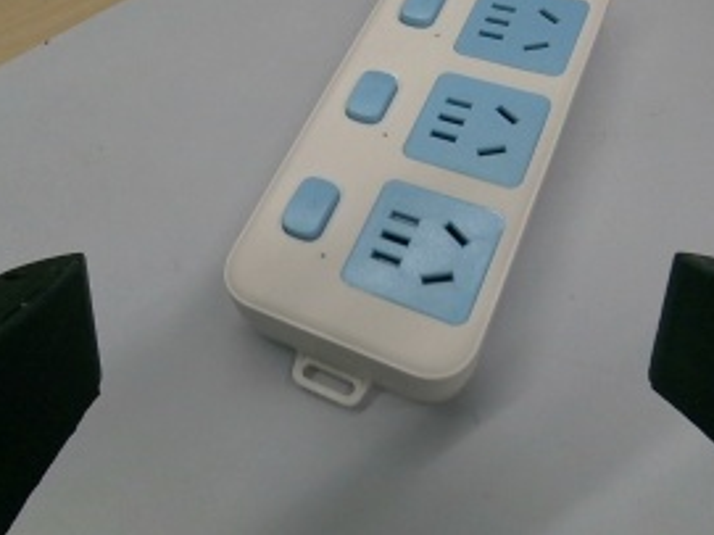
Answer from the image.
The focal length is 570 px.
> Compute the depth of the power strip seen at (404, 188) in camera coordinates. Answer in inches. Return JSON.
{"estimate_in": 6.3}
> If I'm looking through this camera, how far away is the spot at pixel (277, 75)? Answer in inches. Return JSON.
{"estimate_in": 8.7}
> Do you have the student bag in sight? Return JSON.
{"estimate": false}
> How much distance separates the camera from the spot at pixel (322, 48)? Answer in inches. Return JSON.
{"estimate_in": 8.9}
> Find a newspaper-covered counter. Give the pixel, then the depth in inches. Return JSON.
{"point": null, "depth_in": null}
